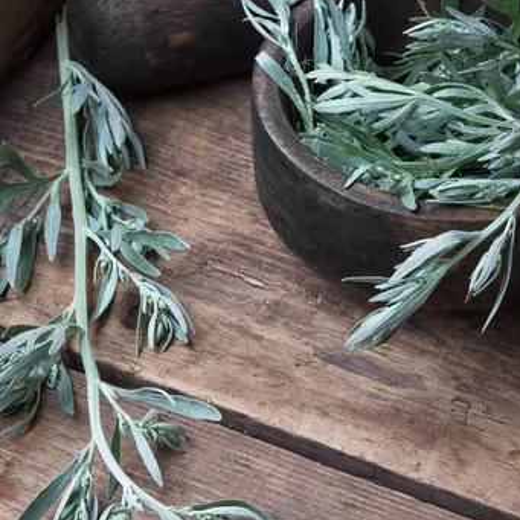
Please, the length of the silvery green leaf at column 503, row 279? 32 millimetres.
